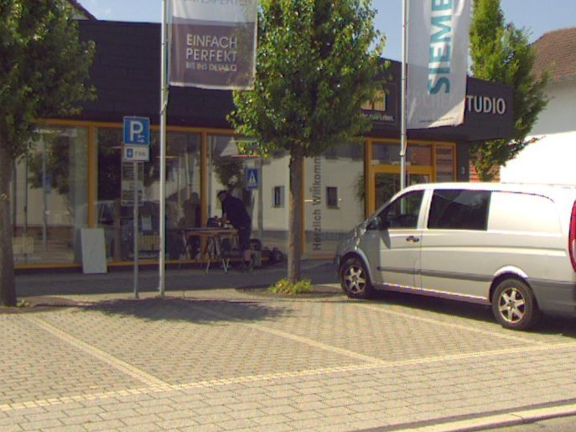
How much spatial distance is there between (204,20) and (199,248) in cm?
583

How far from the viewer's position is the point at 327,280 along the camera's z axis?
48.5 ft

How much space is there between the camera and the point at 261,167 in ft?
96.7

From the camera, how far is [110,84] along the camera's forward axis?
15002mm

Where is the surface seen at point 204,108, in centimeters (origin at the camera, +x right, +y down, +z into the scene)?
(-167, -203, 1613)

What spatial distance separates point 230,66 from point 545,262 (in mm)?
5779

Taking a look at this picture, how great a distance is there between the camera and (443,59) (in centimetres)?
1573

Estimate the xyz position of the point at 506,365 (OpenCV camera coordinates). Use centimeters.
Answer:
(212, 140, 825)

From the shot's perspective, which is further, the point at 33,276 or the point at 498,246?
the point at 33,276

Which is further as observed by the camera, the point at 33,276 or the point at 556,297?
the point at 33,276

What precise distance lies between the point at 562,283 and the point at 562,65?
76.9ft

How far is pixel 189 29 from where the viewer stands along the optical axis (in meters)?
13.2

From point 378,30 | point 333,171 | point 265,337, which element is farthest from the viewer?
point 333,171

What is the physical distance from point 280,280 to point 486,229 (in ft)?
14.0

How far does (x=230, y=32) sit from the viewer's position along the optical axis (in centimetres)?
1331

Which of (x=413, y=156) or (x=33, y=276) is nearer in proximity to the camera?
(x=33, y=276)

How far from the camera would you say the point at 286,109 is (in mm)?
13871

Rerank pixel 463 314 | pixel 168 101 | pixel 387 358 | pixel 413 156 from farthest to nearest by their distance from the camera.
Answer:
pixel 413 156 > pixel 168 101 > pixel 463 314 > pixel 387 358

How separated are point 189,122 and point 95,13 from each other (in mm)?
3504

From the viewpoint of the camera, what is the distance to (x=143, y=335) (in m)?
9.09

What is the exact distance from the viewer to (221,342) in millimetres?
8864

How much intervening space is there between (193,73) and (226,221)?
4384mm

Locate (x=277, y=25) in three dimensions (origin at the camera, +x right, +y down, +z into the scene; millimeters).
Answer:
(-176, -2968, 13390)
